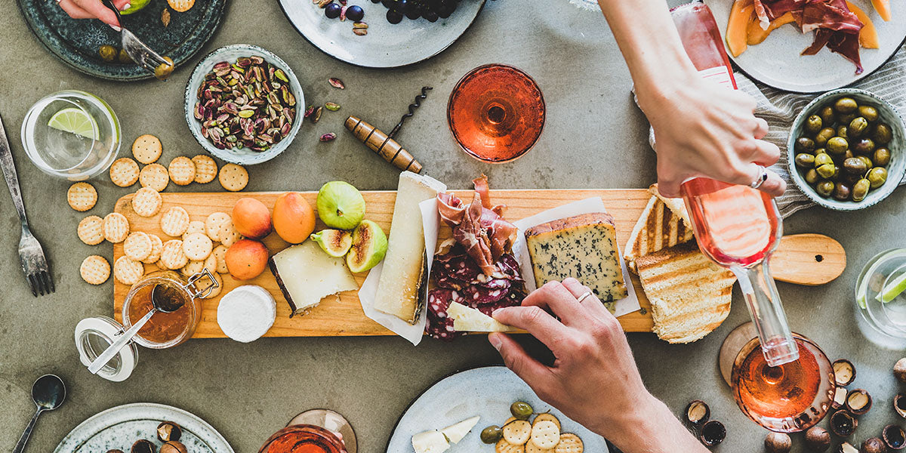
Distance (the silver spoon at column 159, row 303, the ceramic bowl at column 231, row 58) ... 234 millimetres
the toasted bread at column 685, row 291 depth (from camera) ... 666 millimetres
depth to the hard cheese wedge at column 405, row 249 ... 669 millimetres
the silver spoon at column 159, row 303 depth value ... 652 millimetres
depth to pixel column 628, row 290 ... 676 millimetres
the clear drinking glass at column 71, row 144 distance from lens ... 682 millimetres
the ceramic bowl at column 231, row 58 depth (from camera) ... 667 millimetres
